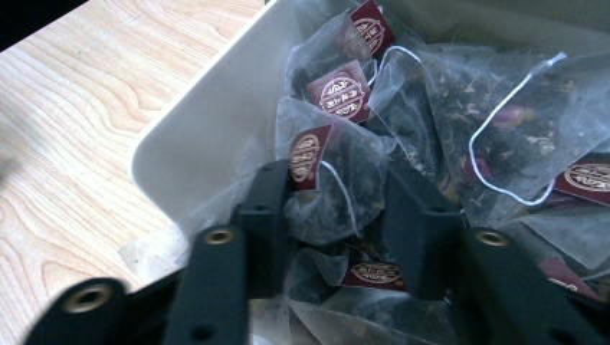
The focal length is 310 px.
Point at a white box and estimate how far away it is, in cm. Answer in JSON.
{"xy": [207, 135], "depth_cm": 9.9}
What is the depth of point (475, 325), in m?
0.06
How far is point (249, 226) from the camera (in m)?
0.07
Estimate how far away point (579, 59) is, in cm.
8.4
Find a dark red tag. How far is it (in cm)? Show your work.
Location: (305, 155)
Endpoints: (298, 191), (314, 128)
Span in the image = √((314 − 298)² + (191 − 128)²) = 65 px
Physical span ≈ 1.8 cm
Distance from the camera = focal length × physical span ÷ span in the image = 310 × 1.8 ÷ 65 = 8.6 cm
